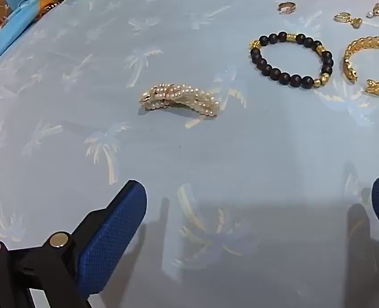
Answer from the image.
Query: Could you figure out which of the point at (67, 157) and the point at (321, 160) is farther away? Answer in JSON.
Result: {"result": "point at (67, 157)"}
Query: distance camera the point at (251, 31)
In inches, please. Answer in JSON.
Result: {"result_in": 8.7}
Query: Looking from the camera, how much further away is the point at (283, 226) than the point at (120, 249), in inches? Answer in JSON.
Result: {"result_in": 1.0}
